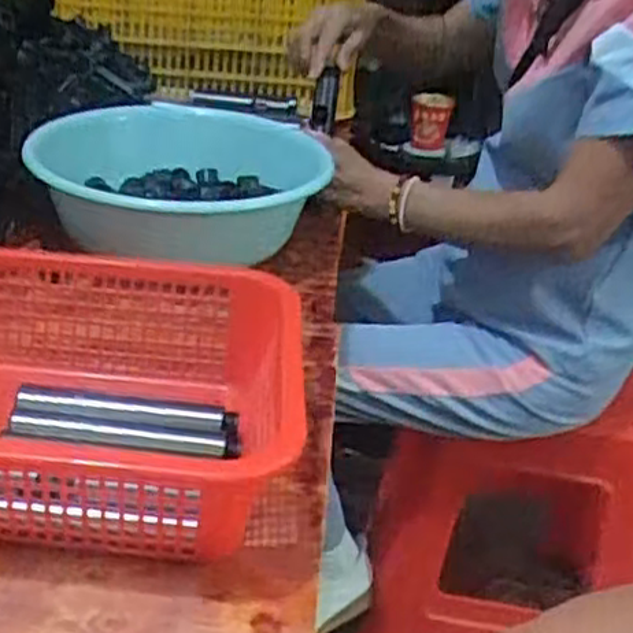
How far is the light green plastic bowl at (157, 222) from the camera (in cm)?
92.8
